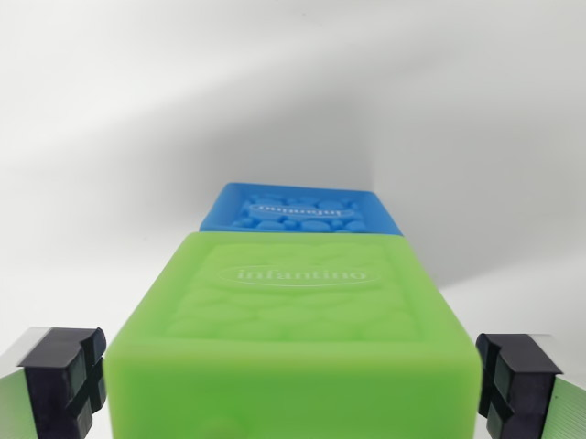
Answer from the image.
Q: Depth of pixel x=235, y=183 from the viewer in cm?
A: approximately 16.6 centimeters
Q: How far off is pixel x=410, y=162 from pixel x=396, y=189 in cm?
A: approximately 1.1 centimeters
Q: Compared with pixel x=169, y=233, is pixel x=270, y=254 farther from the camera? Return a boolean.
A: false
